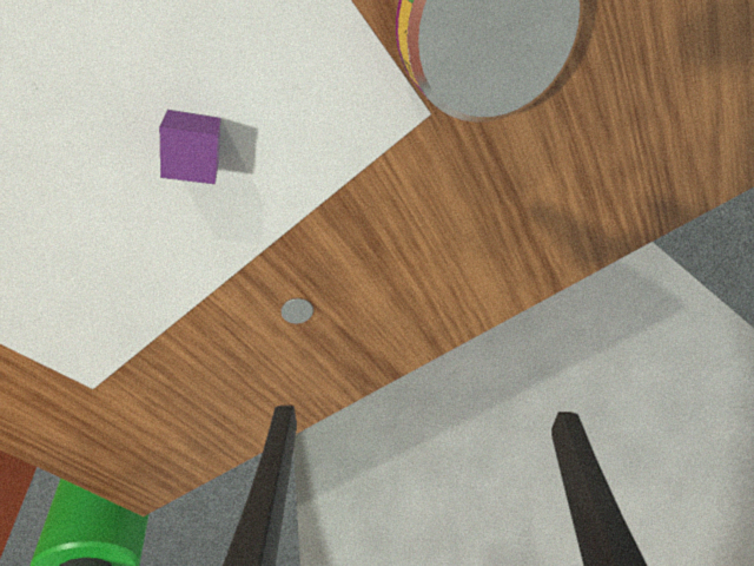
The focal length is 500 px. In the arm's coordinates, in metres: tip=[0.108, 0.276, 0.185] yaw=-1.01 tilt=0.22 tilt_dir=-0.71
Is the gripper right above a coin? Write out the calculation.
Coin: pixel (297, 310)
Spot straight below the gripper: (331, 129)
Gap right in the image ~ -0.031 m
Gap up in the image ~ -0.126 m
Image right, in the arm's axes = (cos(yaw), sin(yaw)) = (cos(-1.01), sin(-1.01)) = (0.532, -0.847)
Image up, in the arm's axes = (-sin(yaw), cos(yaw)) = (0.847, 0.532)
Move = gap right * image right + gap up * image up = -0.031 * (0.532, -0.847) + (-0.126) * (0.847, 0.532) = (-0.123, -0.041) m
Goal = tip + move = (0.108, 0.276) + (-0.123, -0.041) = (-0.015, 0.235) m
Length of the move = sqrt((-0.123)**2 + (-0.041)**2) = 0.130 m
Lined up (within 0.02 m)? 0.130 >= 0.02, so no
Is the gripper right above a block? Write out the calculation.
Block: pixel (190, 146)
Spot straight below the gripper: (331, 129)
Gap right in the image ~ -0.071 m
Gap up in the image ~ 0.005 m (measured parallel to the ground, though from here the point appears below the landing spot)
Image right, in the arm's axes = (cos(yaw), sin(yaw)) = (cos(-1.01), sin(-1.01)) = (0.532, -0.847)
Image up, in the arm's axes = (-sin(yaw), cos(yaw)) = (0.847, 0.532)
Move = gap right * image right + gap up * image up = -0.071 * (0.532, -0.847) + 0.005 * (0.847, 0.532) = (-0.034, 0.063) m
Goal = tip + move = (0.108, 0.276) + (-0.034, 0.063) = (0.074, 0.339) m
Length of the move = sqrt((-0.034)**2 + 0.063**2) = 0.072 m
Lined up (within 0.02 m)? 0.072 >= 0.02, so no
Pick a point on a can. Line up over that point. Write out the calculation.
Can: pixel (485, 52)
Spot straight below the gripper: (331, 129)
Gap right in the image ~ 0.070 m
Gap up in the image ~ 0.044 m
Image right, in the arm's axes = (cos(yaw), sin(yaw)) = (cos(-1.01), sin(-1.01)) = (0.532, -0.847)
Image up, in the arm's axes = (-sin(yaw), cos(yaw)) = (0.847, 0.532)
Move = gap right * image right + gap up * image up = 0.070 * (0.532, -0.847) + 0.044 * (0.847, 0.532) = (0.075, -0.036) m
Goal = tip + move = (0.108, 0.276) + (0.075, -0.036) = (0.183, 0.240) m
Length of the move = sqrt(0.075**2 + (-0.036)**2) = 0.083 m
Lined up already (within 0.02 m)? 0.083 >= 0.02, so no
